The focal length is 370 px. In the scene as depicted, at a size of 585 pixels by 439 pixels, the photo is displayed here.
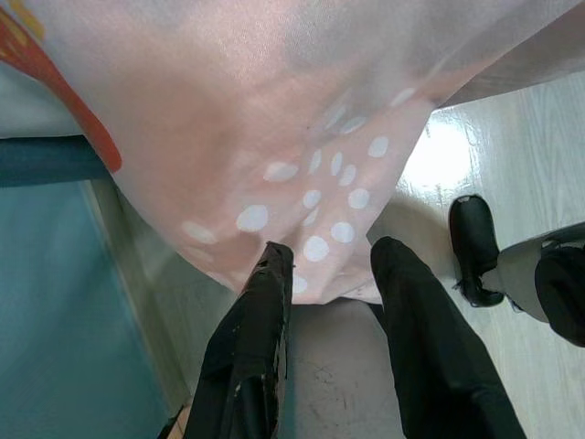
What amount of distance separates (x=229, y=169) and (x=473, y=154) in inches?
23.08

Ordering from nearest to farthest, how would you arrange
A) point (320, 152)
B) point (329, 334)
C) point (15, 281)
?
point (320, 152), point (329, 334), point (15, 281)

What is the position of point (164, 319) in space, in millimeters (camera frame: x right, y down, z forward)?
(-245, 192, 705)

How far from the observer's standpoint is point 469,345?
2.59 inches

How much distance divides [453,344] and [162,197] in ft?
0.354

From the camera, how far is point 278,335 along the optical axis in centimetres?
7.3

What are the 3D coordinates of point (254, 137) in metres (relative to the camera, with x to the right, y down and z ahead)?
(-0.012, -0.025, 0.116)

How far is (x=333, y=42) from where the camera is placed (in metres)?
0.102

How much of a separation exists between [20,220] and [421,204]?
0.584 m

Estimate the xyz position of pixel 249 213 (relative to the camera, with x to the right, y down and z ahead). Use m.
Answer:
(-0.017, -0.002, 0.148)

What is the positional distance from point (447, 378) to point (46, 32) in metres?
0.117

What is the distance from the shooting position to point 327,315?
0.748 feet

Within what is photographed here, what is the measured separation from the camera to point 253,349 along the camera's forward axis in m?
0.066

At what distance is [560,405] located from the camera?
69.0cm

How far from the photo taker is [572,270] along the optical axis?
12.58 inches

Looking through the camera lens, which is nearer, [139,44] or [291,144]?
[139,44]

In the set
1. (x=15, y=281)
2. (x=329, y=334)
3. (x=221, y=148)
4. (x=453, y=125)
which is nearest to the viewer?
(x=221, y=148)

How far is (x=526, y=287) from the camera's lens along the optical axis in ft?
1.351

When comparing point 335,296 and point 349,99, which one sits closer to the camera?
point 349,99

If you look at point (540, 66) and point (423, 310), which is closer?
point (423, 310)

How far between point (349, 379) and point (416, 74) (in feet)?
0.449

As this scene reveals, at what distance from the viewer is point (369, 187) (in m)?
0.223

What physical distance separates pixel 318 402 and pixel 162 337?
60.9 cm
